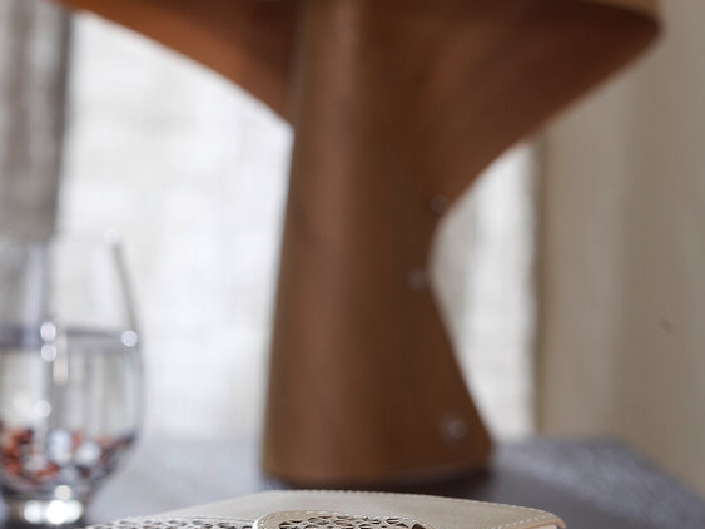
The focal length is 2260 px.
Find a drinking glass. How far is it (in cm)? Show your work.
Position in the image: (48, 370)
Opposite edges: (44, 241), (50, 524)
Span in the image = √((50 - 44)² + (524 - 241)²) = 283 px
Physical span ≈ 11.9 cm
Depth = focal length · physical span / span in the image = 2260 · 11.9 / 283 = 95.0 cm
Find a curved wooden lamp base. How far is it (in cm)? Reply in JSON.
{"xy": [363, 262], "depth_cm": 107.6}
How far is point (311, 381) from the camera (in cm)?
108.1
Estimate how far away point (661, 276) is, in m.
1.472
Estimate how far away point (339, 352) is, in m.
1.079
